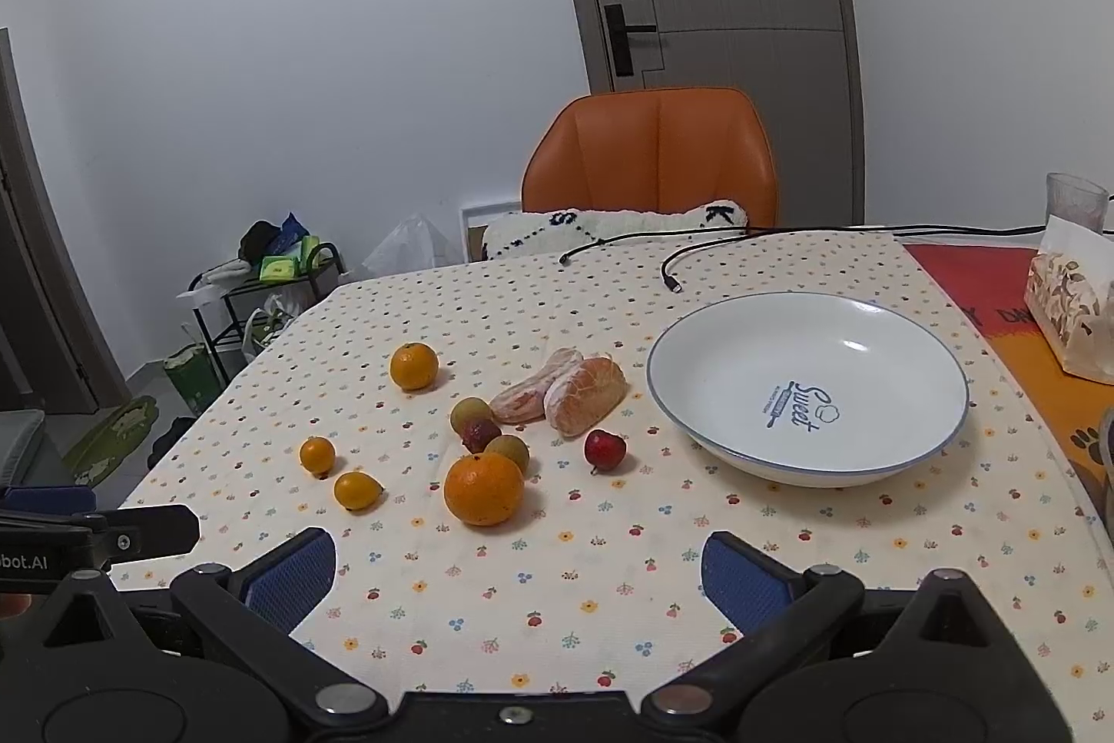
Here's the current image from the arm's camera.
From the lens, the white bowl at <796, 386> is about 35.6 cm away.
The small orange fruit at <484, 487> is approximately 4.5 cm in width.
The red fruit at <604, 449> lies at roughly 32.6 cm from the camera.
